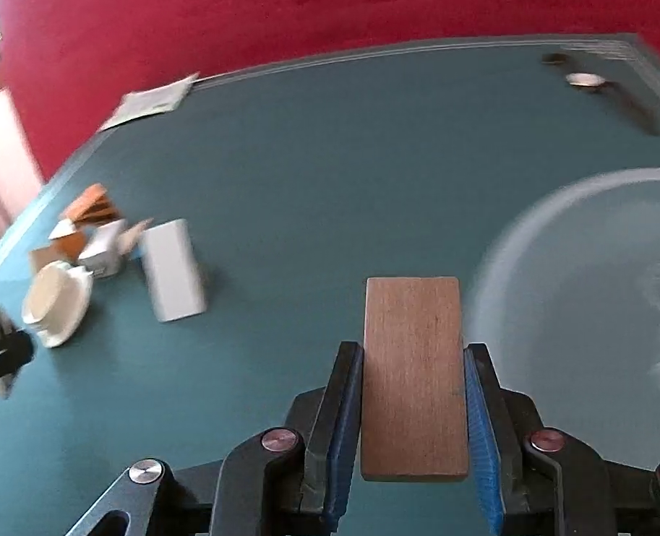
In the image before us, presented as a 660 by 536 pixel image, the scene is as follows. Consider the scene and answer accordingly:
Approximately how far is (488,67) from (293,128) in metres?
0.221

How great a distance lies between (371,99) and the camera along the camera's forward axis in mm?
427

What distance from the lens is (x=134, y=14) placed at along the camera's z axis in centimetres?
60.4

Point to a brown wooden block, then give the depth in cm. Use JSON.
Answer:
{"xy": [412, 378], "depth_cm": 11.2}

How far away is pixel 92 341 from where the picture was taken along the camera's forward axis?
27.7 cm

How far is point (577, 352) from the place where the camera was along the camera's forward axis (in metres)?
0.179

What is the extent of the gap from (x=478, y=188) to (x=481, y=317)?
139mm

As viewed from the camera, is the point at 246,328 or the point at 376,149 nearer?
the point at 246,328

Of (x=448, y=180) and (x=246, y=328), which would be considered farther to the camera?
(x=448, y=180)

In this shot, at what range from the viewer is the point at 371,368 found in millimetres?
116

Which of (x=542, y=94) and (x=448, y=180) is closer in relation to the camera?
(x=448, y=180)

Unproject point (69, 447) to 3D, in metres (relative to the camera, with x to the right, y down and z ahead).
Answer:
(-0.159, 0.106, 0.217)

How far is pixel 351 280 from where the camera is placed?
25.4cm

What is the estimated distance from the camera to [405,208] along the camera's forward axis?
0.289m

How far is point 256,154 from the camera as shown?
0.399m

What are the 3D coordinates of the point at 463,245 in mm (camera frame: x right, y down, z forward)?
(77, -13, 251)

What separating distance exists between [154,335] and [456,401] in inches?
8.42

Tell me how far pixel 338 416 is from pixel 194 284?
7.81 inches
